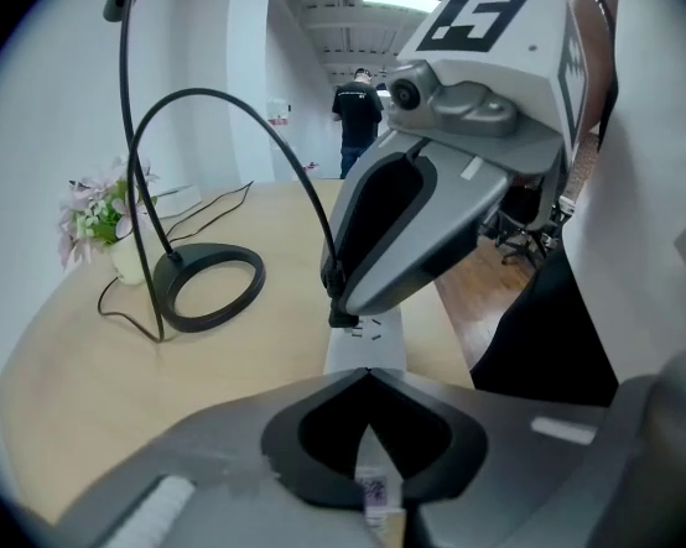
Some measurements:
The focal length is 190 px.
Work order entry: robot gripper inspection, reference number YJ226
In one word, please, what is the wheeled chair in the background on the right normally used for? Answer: Sitting
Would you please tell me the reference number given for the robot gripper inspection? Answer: Reference number YJ226
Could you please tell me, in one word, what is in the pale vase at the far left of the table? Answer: Flowers
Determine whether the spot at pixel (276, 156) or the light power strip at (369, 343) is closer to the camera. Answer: the light power strip at (369, 343)
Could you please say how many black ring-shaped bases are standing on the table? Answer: There is one black ring-shaped base on the table.
